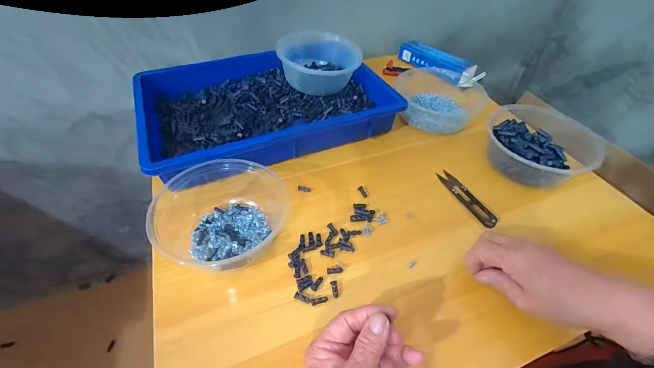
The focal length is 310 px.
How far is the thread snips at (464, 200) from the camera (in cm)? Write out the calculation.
Opposite edges: (438, 173), (493, 228)
Actual size ≈ 10.2 cm
Apparent size = √((493 - 438)² + (228 - 173)²) = 78 px
Distance = focal length × actual size / apparent size = 310 × 10.2 / 78 = 40.5 cm
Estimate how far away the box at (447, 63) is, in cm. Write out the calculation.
Opposite edges: (401, 45), (479, 81)
Actual size ≈ 17.7 cm
Apparent size = √((479 - 401)² + (81 - 45)²) = 86 px
Distance = focal length × actual size / apparent size = 310 × 17.7 / 86 = 63.8 cm
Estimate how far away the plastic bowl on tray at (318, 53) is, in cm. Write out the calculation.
Opposite edges: (276, 54), (362, 54)
Actual size ≈ 15.3 cm
Apparent size = 362 - 276 = 86 px
Distance = focal length × actual size / apparent size = 310 × 15.3 / 86 = 55.2 cm
